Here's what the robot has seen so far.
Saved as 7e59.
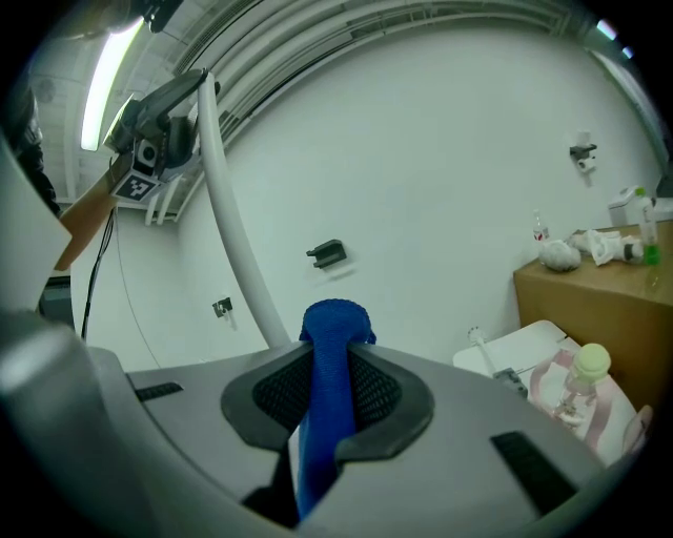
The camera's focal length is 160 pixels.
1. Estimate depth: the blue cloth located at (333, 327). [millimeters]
100
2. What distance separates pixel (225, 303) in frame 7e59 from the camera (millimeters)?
1245
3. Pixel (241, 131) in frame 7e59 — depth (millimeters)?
1182
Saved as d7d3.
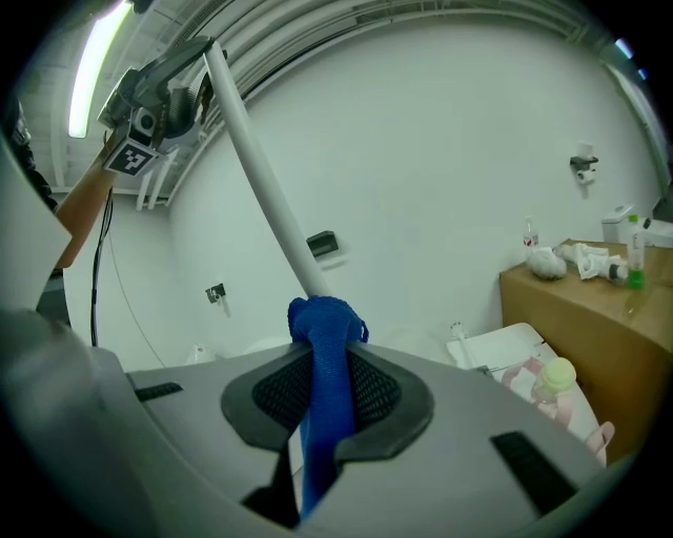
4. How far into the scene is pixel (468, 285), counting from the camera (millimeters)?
633
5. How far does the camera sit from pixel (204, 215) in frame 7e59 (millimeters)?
1466
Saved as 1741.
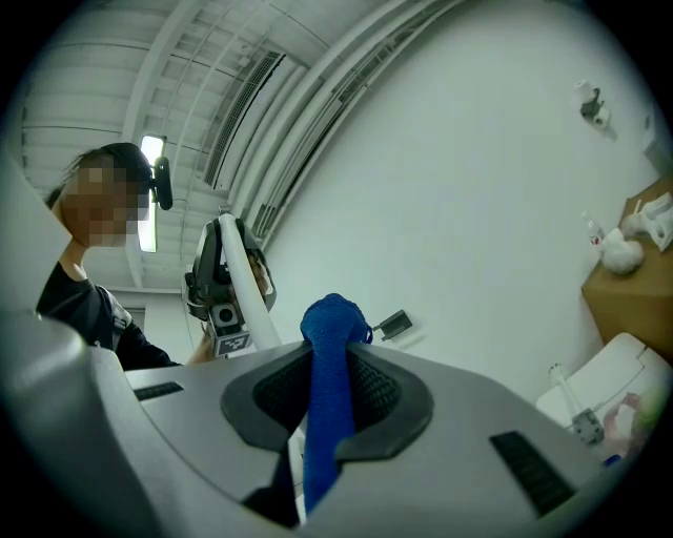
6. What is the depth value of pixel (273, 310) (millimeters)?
1735
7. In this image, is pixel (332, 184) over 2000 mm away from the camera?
No
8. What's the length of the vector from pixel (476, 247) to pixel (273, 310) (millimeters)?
1875
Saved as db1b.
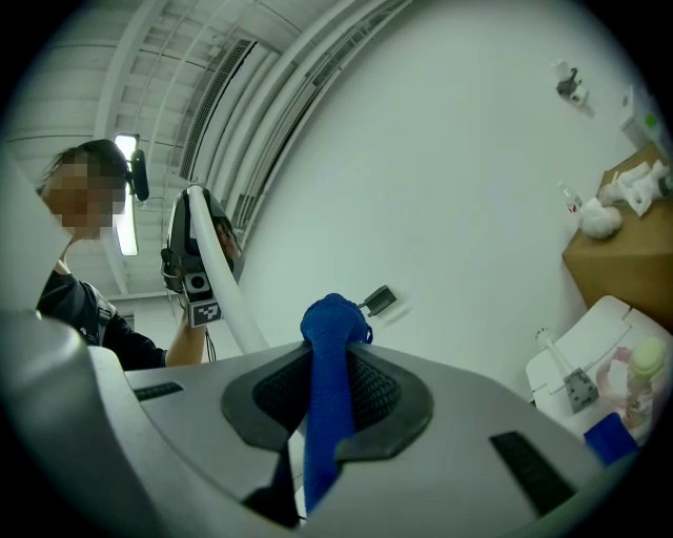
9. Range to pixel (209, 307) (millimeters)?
191
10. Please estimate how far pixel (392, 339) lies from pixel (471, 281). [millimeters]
512
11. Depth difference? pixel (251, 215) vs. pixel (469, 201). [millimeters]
1042
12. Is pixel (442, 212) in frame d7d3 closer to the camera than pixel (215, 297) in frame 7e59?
Yes
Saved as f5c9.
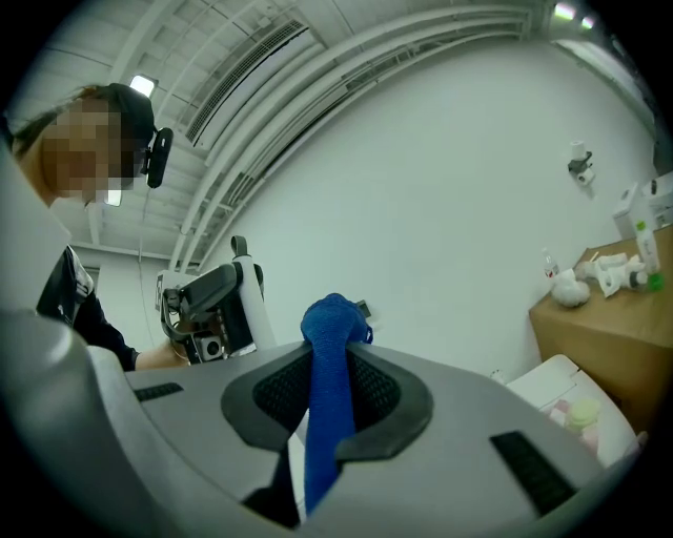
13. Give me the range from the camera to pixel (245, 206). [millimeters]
1650
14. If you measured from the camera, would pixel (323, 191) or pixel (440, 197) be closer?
pixel (440, 197)
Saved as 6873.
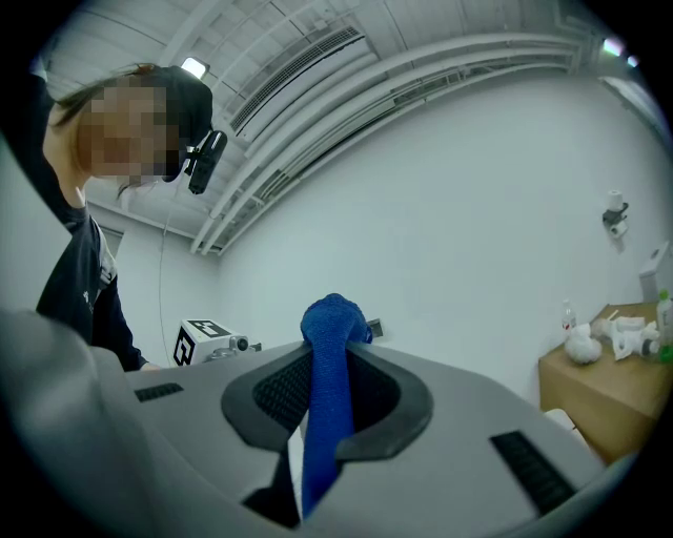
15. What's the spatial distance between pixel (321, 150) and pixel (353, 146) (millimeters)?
317
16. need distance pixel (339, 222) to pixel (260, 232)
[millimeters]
1130
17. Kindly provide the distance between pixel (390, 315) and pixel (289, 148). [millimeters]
1525
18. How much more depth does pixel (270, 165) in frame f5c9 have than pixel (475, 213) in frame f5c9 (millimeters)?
719
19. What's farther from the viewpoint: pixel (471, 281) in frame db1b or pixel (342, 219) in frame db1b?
pixel (342, 219) in frame db1b
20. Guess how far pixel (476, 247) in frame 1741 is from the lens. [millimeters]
569
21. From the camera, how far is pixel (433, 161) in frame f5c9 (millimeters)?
752
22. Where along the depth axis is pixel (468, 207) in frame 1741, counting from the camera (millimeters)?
595
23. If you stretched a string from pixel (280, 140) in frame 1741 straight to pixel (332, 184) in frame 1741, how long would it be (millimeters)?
632
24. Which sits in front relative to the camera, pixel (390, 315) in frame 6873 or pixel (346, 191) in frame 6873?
pixel (390, 315) in frame 6873
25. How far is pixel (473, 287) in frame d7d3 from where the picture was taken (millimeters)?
624
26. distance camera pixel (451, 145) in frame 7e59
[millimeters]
578
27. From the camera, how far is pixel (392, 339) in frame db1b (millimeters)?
818
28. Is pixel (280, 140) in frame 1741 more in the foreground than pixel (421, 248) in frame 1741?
No
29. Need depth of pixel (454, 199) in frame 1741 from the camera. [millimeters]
639
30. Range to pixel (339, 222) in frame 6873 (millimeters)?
1174
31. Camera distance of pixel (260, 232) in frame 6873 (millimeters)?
1807
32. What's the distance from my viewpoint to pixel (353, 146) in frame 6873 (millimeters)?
1294
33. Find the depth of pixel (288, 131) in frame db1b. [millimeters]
1216
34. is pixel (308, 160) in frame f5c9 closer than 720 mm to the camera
No
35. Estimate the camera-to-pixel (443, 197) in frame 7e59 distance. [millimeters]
626
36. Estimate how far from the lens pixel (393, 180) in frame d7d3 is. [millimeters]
703
